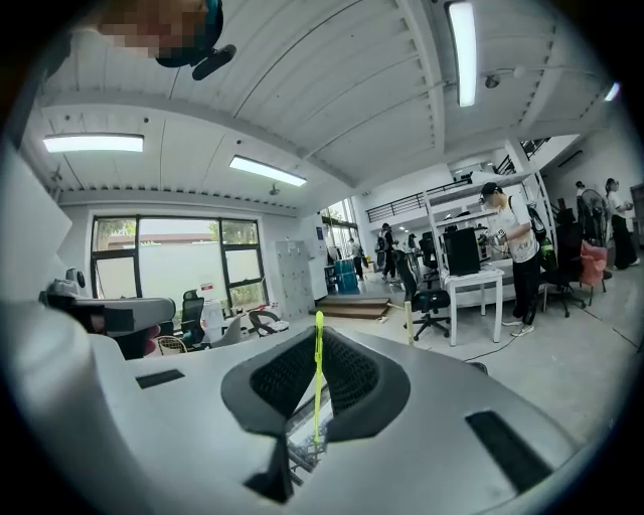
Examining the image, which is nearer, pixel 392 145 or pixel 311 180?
pixel 392 145

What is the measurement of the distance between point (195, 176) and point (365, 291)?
4.20 metres

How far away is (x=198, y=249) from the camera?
8.377ft

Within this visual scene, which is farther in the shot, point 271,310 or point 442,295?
point 271,310

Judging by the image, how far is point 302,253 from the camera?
3.71 meters

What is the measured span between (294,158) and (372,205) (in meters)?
4.69

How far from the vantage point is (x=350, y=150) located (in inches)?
84.20

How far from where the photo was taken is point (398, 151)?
2228mm

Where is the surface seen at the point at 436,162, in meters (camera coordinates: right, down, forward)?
(2.096, -1.713, 2.172)

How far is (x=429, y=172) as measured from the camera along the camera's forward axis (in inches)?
215.39

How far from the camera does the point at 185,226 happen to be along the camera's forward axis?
2386 mm

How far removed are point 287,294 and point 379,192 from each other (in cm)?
523.8

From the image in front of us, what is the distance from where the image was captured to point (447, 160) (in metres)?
2.06

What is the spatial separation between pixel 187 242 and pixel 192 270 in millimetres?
549

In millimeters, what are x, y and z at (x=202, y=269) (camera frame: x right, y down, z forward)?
(-2410, 291, 2563)

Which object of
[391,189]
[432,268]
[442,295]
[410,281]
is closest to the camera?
[442,295]

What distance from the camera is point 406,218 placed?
17.717 feet

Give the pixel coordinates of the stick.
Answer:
(318,374)
